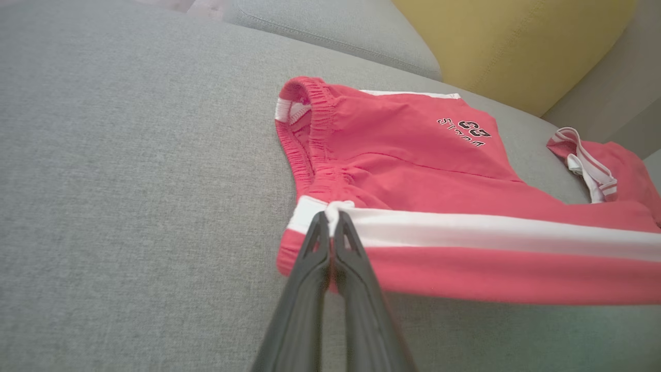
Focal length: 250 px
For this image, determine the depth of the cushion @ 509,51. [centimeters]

57.0 cm

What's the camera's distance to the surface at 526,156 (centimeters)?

36.3 cm

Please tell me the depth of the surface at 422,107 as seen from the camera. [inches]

12.5 in

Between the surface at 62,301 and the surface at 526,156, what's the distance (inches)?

19.9 in

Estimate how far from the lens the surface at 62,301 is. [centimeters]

12.4 cm

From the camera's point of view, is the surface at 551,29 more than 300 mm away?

yes

